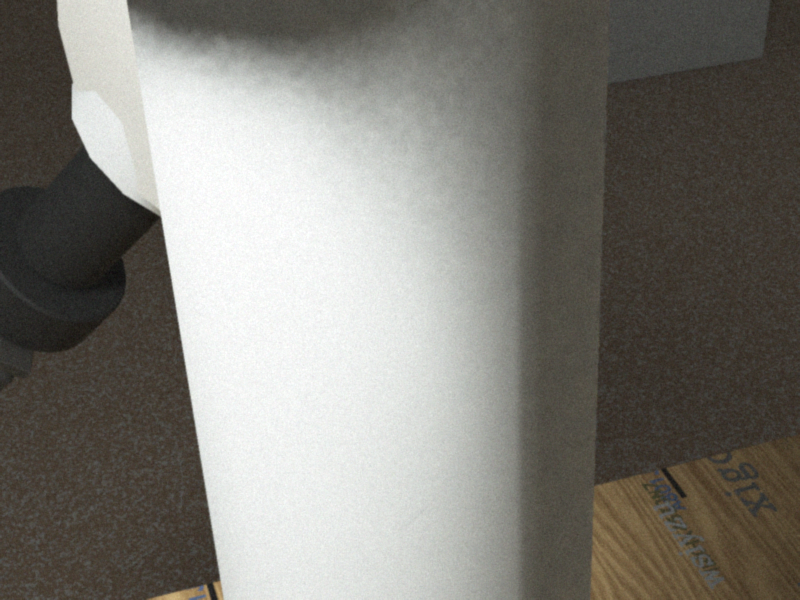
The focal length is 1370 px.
- pixel (269, 204) distance from lens: 21 cm.
- pixel (146, 26) depth estimate: 21 cm.
- distance between pixel (177, 256) and pixel (146, 26): 4 cm.
- camera depth of pixel (97, 27): 48 cm.
- distance pixel (97, 27) to pixel (269, 204): 29 cm.
